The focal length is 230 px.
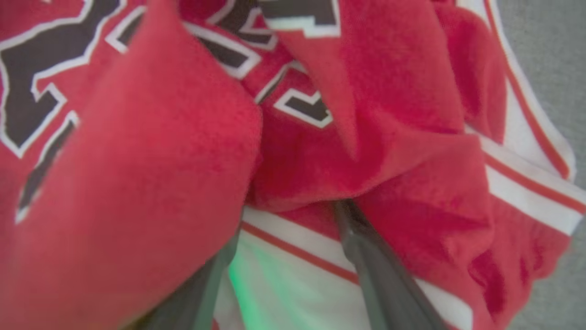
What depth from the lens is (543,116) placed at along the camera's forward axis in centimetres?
8.0

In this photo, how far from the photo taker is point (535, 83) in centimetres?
8.2

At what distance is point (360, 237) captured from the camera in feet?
0.251

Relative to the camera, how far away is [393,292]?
2.41 inches

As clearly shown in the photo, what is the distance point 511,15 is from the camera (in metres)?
0.084

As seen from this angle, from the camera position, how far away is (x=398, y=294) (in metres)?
0.060

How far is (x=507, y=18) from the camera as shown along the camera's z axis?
3.33 inches
